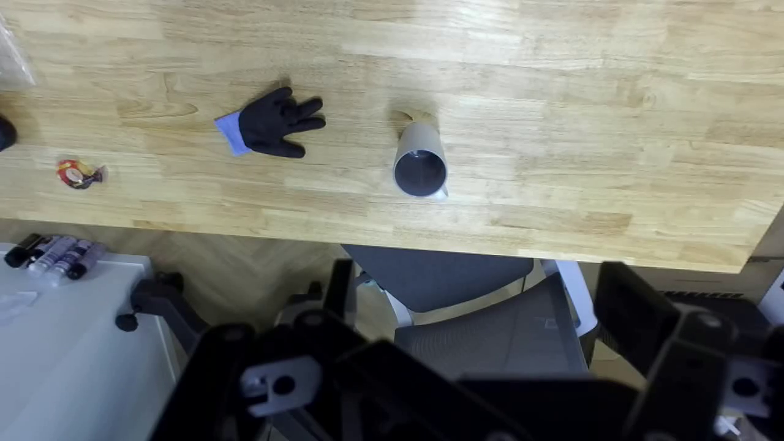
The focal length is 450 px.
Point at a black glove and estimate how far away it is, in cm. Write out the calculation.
Location: (276, 125)
Endpoints: (240, 112), (317, 129)
Apparent size = √((317 − 240)² + (129 − 112)²) = 79 px
Real size ≈ 13.3 cm
Depth = focal length × real size ÷ apparent size = 450 × 13.3 ÷ 79 = 75.8 cm
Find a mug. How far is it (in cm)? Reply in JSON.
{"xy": [422, 163], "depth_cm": 78.6}
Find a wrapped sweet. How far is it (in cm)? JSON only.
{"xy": [78, 173], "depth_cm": 85.5}
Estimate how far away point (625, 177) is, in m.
0.811
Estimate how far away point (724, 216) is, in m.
0.846
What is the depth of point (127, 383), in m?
1.738
